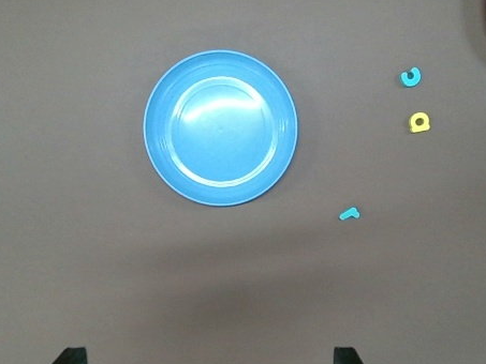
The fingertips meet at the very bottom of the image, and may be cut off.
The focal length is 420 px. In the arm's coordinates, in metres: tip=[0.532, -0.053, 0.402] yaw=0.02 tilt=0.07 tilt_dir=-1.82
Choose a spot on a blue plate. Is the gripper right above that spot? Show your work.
Blue plate: at (219, 115)
Spot straight below the gripper: (236, 200)
Error right in the image ~ -0.021 m
Error up in the image ~ 0.111 m
Image right, in the arm's axes = (cos(yaw), sin(yaw)) = (cos(0.02), sin(0.02)) = (1.000, 0.020)
Image up, in the arm's axes = (-sin(yaw), cos(yaw)) = (-0.020, 1.000)
Move = error right * image right + error up * image up = -0.021 * (1.000, 0.020) + 0.111 * (-0.020, 1.000) = (-0.023, 0.111) m
New position = tip + move = (0.532, -0.053) + (-0.023, 0.111) = (0.509, 0.058) m
Distance to move = sqrt((-0.023)**2 + 0.111**2) = 0.113 m
Lined up (within 0.02 m)? 0.113 >= 0.02, so no
